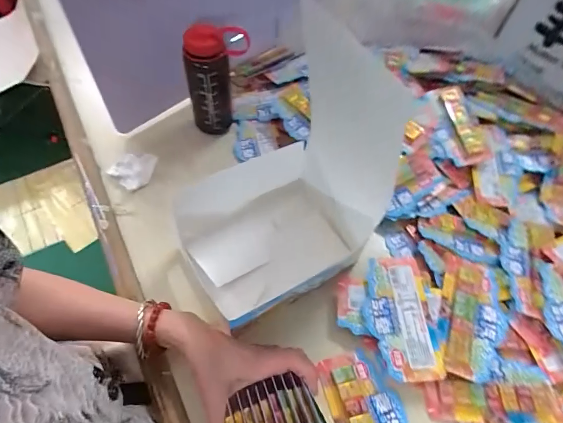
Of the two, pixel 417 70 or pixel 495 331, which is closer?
pixel 495 331

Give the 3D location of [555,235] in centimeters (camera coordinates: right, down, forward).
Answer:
(38.3, 3.3, 48.1)

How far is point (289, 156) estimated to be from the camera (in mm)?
479

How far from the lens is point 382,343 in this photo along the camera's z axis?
40.1 cm

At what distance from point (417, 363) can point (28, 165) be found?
4.793 ft

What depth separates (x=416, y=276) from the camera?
43.8 cm

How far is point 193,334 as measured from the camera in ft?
1.189

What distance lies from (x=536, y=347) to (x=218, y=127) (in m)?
0.557

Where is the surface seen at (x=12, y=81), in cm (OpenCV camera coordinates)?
(-95.9, -46.2, 122.4)

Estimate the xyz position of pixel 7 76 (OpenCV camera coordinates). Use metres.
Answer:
(-0.966, -0.475, 1.212)

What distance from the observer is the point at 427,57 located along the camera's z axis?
0.610m

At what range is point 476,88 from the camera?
59.1 centimetres

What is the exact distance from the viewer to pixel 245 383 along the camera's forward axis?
0.349 m

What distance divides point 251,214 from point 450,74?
16.40 inches

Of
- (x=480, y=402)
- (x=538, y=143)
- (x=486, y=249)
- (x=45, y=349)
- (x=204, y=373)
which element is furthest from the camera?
(x=538, y=143)

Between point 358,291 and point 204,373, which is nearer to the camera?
point 204,373

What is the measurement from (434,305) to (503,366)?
10.2cm

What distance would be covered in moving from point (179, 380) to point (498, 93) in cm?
66.9

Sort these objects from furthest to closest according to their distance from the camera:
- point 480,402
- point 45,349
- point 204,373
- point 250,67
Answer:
point 250,67, point 480,402, point 204,373, point 45,349

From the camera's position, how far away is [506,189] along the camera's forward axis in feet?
1.735

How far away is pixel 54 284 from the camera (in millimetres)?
356

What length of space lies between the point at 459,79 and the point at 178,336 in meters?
0.590

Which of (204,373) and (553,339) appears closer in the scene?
(204,373)
